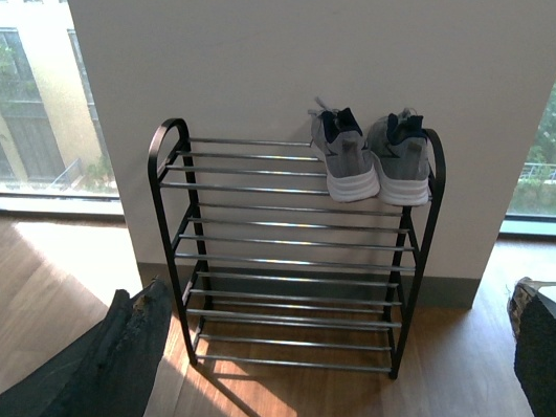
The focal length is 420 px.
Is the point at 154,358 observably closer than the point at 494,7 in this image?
Yes

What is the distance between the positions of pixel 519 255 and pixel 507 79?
0.677 m

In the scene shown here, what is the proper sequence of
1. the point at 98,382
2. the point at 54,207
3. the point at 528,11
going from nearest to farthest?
the point at 98,382 < the point at 528,11 < the point at 54,207

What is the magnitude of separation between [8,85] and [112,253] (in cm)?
60.6

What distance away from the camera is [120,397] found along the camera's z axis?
3.18 inches

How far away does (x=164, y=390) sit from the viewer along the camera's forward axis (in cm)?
90.1

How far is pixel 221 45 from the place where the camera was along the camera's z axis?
733 millimetres

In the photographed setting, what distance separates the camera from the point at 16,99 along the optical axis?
1346 millimetres

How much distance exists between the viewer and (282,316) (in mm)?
1008

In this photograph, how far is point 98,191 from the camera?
1.489m

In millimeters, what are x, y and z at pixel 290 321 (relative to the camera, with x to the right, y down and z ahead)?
(31, 270, 1003)

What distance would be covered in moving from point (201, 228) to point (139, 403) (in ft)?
2.920

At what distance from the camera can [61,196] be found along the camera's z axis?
1544 mm

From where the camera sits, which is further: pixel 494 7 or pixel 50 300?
pixel 50 300

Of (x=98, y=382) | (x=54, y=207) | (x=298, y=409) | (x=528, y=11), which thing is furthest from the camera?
(x=54, y=207)

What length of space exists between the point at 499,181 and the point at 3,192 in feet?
5.366

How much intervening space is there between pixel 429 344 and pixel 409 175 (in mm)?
502

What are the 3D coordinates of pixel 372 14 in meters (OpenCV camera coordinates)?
(0.155, -0.319, 0.674)

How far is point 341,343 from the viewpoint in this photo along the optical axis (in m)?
0.960

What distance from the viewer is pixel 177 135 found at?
2.690 ft

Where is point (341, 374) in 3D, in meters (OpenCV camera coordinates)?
(0.139, 0.360, 0.900)

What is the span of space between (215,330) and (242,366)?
11.6 cm

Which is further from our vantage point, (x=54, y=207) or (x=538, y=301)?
(x=54, y=207)
